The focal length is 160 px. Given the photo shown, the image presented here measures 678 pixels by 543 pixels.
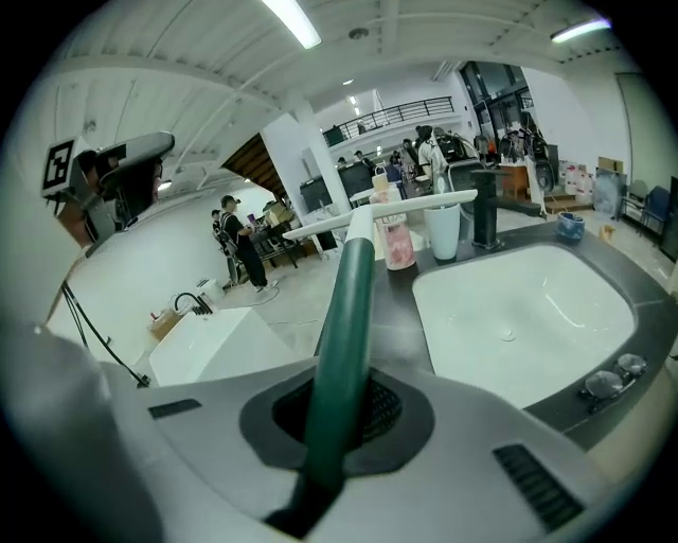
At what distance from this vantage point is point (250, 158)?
2.968 meters

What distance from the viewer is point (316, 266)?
268.0cm

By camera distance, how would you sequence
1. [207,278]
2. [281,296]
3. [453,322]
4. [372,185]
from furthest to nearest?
[207,278]
[372,185]
[281,296]
[453,322]

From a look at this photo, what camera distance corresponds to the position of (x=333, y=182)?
2420 millimetres

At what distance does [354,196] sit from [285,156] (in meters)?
1.817

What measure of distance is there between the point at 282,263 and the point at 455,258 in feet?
11.744

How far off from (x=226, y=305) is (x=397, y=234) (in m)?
3.500

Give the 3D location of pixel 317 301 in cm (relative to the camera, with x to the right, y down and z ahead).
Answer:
(-28.3, 31.8, 182.8)

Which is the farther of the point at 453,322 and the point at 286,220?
the point at 286,220

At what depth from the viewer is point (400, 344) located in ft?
0.726

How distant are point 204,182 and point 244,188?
1.747 m

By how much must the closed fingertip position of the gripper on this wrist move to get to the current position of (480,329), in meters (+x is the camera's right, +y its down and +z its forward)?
(0.208, 0.026, 0.075)

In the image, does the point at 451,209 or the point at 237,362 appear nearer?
the point at 451,209

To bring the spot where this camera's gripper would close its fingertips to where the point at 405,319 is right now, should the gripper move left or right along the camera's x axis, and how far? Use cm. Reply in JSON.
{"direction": "right", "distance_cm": 11.4}

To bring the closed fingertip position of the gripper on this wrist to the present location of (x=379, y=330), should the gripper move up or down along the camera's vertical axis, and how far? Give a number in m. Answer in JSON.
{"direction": "down", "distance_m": 0.041}

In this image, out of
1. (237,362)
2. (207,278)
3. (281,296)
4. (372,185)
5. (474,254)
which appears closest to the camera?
(474,254)

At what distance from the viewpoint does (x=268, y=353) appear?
39.69 inches

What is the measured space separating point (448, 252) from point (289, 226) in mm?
3115

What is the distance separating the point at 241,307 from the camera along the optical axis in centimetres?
246.2

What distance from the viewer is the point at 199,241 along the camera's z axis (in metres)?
3.288

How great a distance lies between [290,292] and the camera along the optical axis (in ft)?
7.417

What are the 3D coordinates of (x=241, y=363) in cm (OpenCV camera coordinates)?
(-60.6, 53.5, 79.8)

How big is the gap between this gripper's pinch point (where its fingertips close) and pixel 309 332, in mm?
1456

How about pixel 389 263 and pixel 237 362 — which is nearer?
pixel 389 263

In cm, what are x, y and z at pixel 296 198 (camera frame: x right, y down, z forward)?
(-90.3, -149.8, 293.3)

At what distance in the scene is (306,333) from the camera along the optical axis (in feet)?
4.741

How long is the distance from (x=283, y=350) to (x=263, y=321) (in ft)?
0.996
